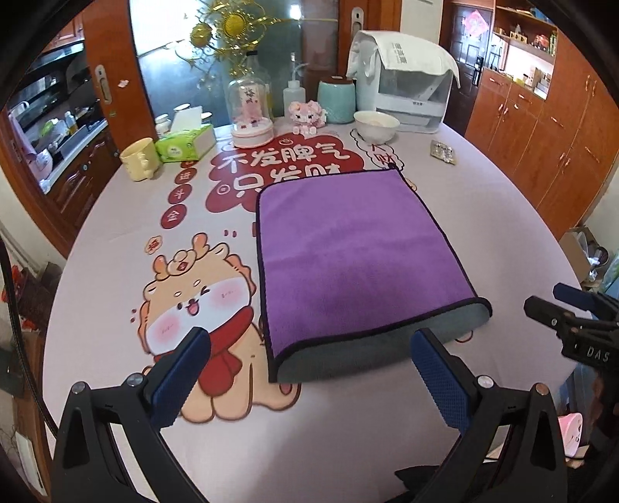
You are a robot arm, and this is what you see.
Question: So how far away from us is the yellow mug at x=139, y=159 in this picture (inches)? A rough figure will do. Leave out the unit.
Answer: 16

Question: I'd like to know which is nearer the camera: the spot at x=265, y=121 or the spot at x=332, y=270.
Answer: spot at x=332, y=270

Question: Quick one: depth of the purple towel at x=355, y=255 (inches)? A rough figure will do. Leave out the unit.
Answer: 13

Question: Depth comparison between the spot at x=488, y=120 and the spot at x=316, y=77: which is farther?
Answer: spot at x=488, y=120

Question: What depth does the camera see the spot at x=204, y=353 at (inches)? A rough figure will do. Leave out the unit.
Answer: 4

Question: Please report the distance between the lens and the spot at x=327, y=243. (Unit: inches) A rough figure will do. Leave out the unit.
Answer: 13

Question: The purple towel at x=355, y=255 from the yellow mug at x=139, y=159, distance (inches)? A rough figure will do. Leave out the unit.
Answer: 20

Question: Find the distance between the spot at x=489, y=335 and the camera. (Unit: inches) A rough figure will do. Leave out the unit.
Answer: 10

